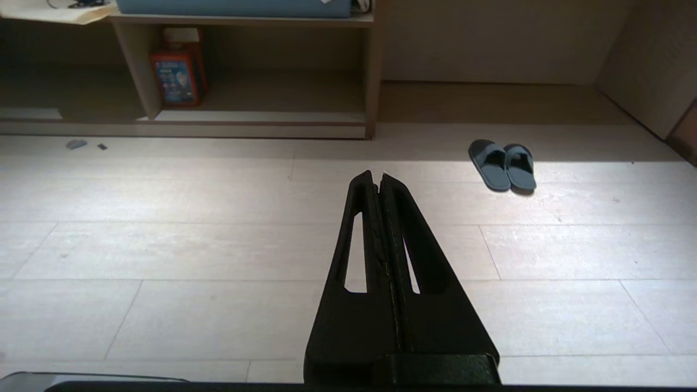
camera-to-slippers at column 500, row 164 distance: 1.24 meters
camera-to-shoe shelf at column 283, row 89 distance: 1.48 meters
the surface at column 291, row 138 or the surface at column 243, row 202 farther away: the surface at column 291, row 138
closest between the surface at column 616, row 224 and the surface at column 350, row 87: the surface at column 616, row 224
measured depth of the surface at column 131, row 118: 1.29 meters
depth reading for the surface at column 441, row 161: 1.28 meters
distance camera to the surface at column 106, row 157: 1.22 meters
